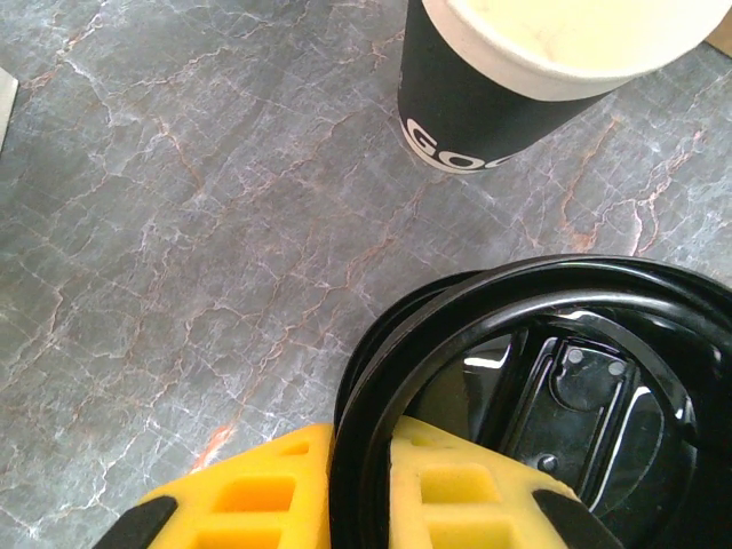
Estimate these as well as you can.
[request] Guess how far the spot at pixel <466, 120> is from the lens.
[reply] 15.3 cm
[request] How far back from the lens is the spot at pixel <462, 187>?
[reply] 21.7 cm
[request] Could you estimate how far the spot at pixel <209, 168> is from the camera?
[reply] 20.9 cm
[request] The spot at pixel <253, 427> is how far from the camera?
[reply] 19.7 cm
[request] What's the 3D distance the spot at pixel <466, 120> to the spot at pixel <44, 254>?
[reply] 18.9 cm
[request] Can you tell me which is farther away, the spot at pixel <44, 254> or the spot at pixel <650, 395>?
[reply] the spot at pixel <44, 254>
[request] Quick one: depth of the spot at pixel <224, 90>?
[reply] 21.4 cm
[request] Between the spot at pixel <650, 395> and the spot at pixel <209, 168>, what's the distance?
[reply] 19.0 cm
